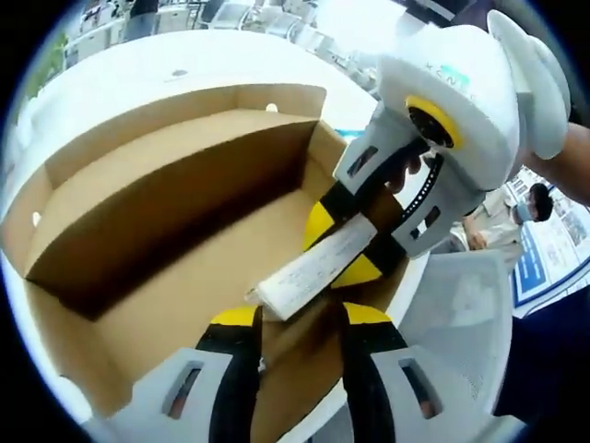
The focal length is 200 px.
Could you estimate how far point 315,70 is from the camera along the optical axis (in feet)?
1.79

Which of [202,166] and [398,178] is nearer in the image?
[202,166]

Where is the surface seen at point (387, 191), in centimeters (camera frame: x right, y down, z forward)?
(6.9, -2.3, 14.6)

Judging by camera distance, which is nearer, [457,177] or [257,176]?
[457,177]

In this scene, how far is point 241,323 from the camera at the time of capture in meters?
0.08

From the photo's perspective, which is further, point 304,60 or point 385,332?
point 304,60

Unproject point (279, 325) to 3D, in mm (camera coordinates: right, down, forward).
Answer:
(-20, 93, 152)

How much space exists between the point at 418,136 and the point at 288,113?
0.15 metres

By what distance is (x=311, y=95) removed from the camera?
18.0cm

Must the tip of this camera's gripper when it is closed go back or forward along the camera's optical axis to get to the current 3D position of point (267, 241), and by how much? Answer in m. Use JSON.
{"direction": "forward", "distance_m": 0.064}

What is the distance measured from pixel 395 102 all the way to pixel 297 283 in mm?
115

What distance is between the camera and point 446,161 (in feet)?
0.27

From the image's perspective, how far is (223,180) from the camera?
0.15 meters

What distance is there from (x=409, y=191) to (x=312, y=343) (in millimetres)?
370

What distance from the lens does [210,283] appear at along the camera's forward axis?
0.15m

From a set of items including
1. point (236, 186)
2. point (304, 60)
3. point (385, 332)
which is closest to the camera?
point (385, 332)

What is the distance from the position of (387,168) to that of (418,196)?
1.05 inches

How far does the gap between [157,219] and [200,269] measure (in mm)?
59

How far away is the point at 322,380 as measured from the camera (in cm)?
8.8

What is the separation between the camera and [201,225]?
165mm

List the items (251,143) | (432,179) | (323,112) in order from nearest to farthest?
1. (432,179)
2. (251,143)
3. (323,112)

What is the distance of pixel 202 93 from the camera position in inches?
7.61

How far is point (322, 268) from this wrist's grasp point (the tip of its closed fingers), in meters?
0.03

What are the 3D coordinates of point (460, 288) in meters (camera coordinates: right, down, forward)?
(0.255, 0.110, 0.221)

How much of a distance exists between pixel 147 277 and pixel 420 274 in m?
0.37

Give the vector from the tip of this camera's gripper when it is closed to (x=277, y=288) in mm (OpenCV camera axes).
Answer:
(-13, -8, -10)

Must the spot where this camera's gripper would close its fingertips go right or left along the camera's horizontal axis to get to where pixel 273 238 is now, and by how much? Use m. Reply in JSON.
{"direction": "left", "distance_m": 0.026}
